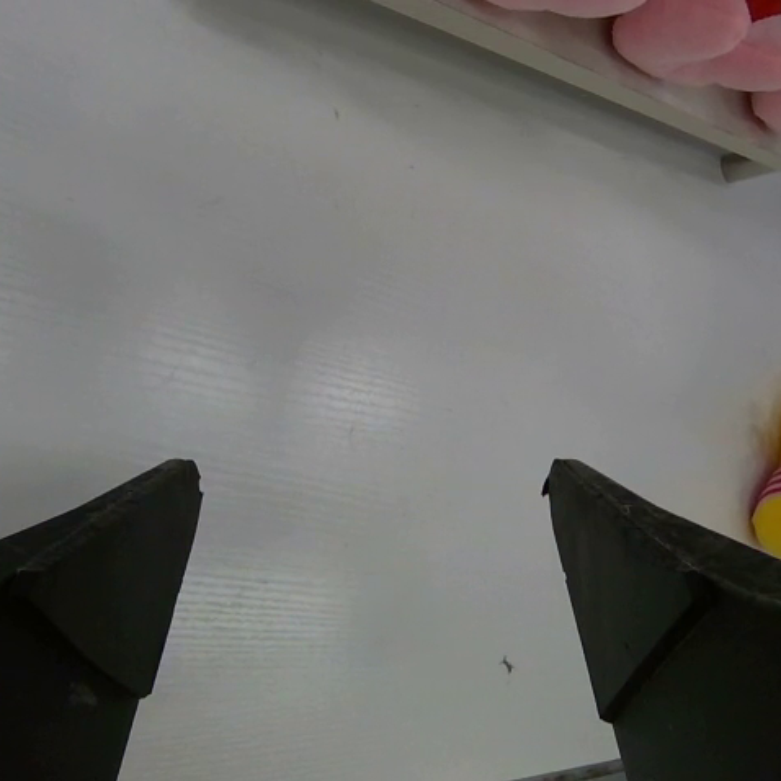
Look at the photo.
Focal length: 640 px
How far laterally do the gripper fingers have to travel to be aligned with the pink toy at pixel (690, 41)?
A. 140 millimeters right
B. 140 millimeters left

A

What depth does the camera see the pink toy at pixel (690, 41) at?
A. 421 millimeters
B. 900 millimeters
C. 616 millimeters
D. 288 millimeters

D

